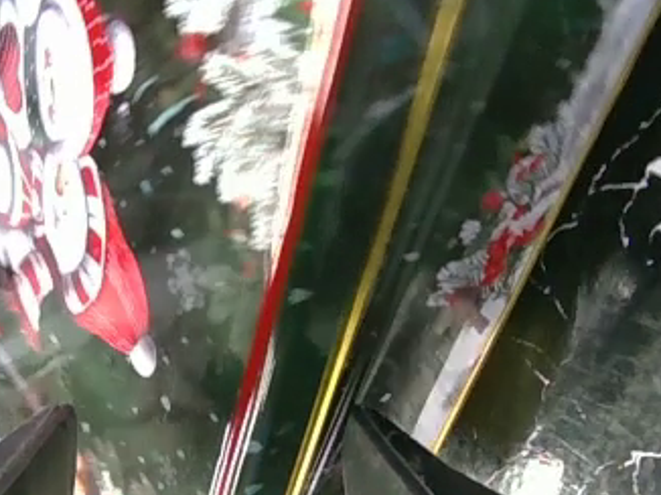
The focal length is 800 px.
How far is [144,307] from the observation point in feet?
0.474

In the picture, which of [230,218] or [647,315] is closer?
[230,218]

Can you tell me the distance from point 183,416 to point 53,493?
0.097 feet

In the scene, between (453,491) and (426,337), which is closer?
(453,491)

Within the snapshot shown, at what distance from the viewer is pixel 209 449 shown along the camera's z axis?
0.138 m

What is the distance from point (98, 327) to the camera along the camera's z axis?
162mm

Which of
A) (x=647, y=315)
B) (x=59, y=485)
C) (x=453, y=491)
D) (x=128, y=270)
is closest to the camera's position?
(x=453, y=491)

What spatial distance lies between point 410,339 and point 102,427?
7.6cm

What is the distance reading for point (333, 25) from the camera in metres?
0.099

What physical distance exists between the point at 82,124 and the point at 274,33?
0.193ft

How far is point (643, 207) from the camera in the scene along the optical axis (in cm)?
16.5

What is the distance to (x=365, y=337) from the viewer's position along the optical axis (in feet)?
0.422

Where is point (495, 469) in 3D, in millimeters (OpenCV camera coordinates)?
(42, 58, 209)

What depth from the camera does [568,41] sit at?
123 millimetres

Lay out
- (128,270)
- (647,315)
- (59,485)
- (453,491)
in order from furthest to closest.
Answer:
(647,315), (128,270), (59,485), (453,491)

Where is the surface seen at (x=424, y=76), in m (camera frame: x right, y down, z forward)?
(0.012, -0.022, 0.106)

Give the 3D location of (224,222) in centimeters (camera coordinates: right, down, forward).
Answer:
(-1.6, -0.4, 12.1)

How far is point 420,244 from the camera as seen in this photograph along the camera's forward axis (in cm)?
12.4

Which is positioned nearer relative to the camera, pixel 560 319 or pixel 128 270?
pixel 128 270

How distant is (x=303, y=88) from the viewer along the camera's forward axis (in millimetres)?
104

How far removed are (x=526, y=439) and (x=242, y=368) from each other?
10.1cm

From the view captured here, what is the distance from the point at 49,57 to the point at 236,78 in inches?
2.36

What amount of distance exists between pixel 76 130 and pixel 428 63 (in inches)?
2.98
